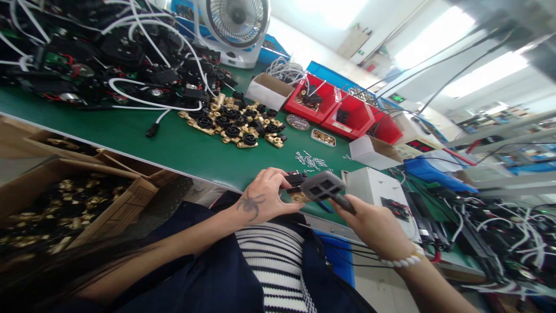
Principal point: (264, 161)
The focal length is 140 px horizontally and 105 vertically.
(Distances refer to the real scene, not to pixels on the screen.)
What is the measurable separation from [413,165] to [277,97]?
677mm

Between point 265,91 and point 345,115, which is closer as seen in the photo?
point 265,91

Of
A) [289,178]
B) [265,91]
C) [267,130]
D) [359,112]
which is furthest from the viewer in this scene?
[359,112]

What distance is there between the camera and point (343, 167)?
1.482 feet

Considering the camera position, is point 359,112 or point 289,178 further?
point 359,112

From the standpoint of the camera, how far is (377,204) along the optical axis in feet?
1.00

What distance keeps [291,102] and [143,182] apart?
0.61m

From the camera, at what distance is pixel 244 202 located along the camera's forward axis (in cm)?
20.8

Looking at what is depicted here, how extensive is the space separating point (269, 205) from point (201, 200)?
38.8 centimetres

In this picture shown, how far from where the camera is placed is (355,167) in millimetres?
479

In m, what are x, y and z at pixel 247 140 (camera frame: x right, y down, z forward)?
(-0.040, -0.066, 0.322)

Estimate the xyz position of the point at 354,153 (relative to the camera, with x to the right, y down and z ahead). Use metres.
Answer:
(0.332, -0.040, 0.509)

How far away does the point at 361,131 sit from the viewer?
20.67 inches

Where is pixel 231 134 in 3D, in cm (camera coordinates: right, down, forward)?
(-7.7, -8.3, 31.6)

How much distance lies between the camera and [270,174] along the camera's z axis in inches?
9.35

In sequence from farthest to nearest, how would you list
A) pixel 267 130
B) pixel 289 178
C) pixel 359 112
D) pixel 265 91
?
pixel 359 112 > pixel 265 91 > pixel 267 130 > pixel 289 178

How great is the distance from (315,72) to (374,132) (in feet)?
2.16

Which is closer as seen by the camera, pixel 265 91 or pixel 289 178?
pixel 289 178

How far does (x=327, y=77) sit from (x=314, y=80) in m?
0.48

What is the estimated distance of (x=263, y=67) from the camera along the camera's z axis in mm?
663

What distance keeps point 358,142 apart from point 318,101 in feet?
0.88

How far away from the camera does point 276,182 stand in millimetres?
223

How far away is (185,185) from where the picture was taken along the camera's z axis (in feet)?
2.40
